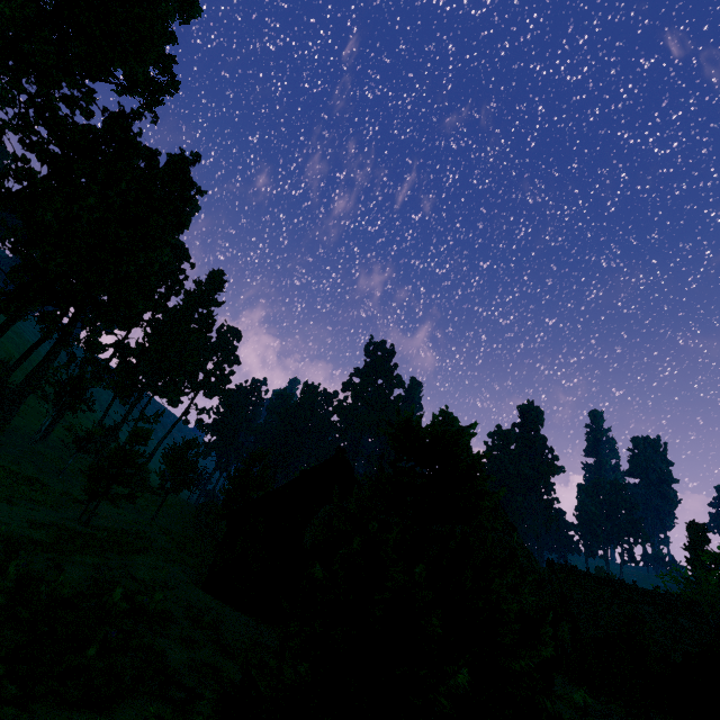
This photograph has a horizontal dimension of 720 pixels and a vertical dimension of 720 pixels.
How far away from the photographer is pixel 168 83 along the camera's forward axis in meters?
26.0

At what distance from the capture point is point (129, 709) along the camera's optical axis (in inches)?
190

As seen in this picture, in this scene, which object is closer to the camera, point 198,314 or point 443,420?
point 443,420

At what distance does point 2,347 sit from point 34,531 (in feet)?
243

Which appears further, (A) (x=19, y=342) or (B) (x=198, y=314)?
(A) (x=19, y=342)

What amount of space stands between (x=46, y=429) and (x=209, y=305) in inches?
1031

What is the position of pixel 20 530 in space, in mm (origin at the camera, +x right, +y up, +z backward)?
(-11093, -5574, -11773)

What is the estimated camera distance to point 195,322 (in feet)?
180

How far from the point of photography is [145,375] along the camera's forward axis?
47.8 meters

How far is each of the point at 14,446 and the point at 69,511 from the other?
45.1 ft

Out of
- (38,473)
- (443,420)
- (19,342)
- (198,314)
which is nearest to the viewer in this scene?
(443,420)

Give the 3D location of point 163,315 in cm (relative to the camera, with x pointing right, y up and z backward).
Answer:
(-2459, 557, -4509)

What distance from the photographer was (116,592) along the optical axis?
7918 mm

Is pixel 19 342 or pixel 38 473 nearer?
pixel 38 473

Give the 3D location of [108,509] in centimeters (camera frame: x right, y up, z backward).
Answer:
(-2208, -1309, -3161)

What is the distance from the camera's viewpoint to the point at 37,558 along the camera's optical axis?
9.39 metres

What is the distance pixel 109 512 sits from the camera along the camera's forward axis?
29.8 m

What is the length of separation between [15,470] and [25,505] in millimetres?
8482

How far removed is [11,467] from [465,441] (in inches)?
1525

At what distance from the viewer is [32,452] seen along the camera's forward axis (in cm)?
3438

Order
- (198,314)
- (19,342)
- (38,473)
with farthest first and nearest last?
(19,342) > (198,314) > (38,473)

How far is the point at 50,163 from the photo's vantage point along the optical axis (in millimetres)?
22266

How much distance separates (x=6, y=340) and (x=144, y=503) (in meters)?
52.8
